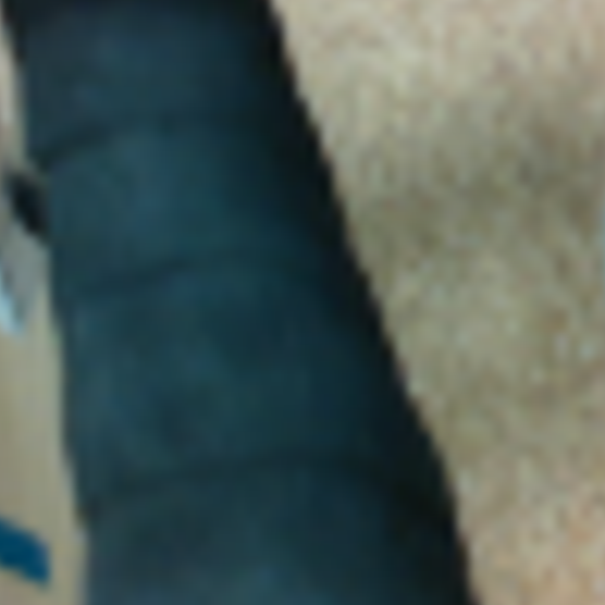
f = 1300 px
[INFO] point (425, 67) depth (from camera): 30.8 cm
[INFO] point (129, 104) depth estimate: 11.6 cm
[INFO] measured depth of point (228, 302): 10.4 cm
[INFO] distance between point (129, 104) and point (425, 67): 20.1 cm
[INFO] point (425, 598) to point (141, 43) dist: 5.7 cm
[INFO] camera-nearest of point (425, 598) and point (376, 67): point (425, 598)
